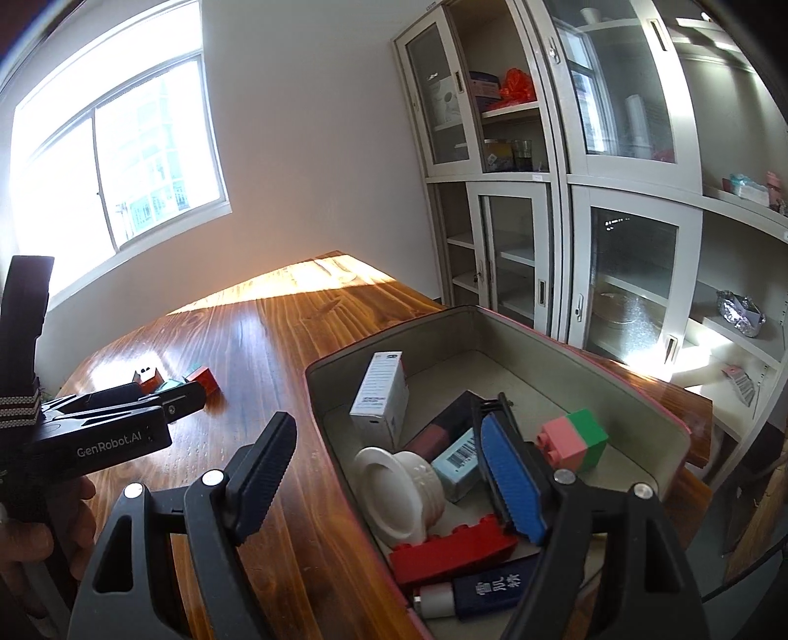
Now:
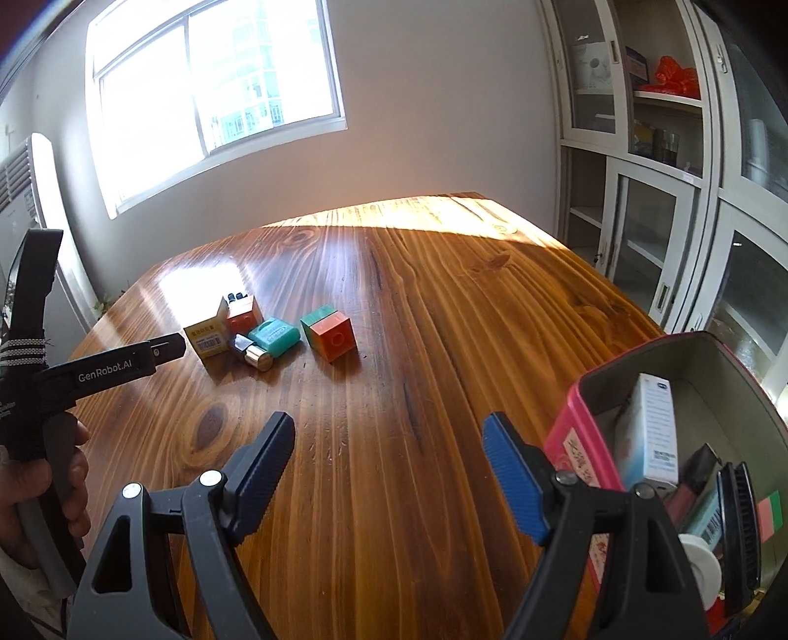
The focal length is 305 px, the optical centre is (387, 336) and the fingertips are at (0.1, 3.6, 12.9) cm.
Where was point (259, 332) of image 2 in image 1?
[159, 389]
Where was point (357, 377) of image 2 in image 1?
[217, 410]
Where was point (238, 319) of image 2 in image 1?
[146, 383]
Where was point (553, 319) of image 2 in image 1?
[356, 339]
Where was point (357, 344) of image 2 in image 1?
[219, 388]
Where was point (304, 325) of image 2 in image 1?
[184, 378]
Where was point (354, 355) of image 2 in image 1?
[217, 395]
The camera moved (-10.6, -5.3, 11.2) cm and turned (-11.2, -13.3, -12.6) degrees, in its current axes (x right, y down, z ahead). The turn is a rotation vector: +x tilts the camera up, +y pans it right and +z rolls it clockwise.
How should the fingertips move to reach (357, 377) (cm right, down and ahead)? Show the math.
In image 1: (217, 410)
Lens distortion: too large to triangulate
Depth ~ 24.4 cm
Right of the camera = (x - centre x) * depth / focal length = (357 - 387) * 24.4 / 305 = -2.4 cm
Down from the camera = (y - centre y) * depth / focal length = (377 - 336) * 24.4 / 305 = 3.3 cm
Offset = (right, down, depth) - fingertips = (-2.4, 3.3, 24.4) - (0.1, 3.6, 12.9) = (-2.5, -0.3, 11.5) cm
Would the fingertips close on that exact spot? no
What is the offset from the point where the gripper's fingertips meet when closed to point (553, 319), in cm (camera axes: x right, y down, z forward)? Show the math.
In image 1: (356, 339)
Lens distortion: too large to triangulate
Depth ~ 26.9 cm
Right of the camera ~ 16.4 cm
Down from the camera ~ -1.7 cm
Offset = (right, down, depth) - fingertips = (16.4, -1.7, 26.9) - (0.1, 3.6, 12.9) = (16.3, -5.3, 14.0) cm
Would the fingertips close on that exact spot? no
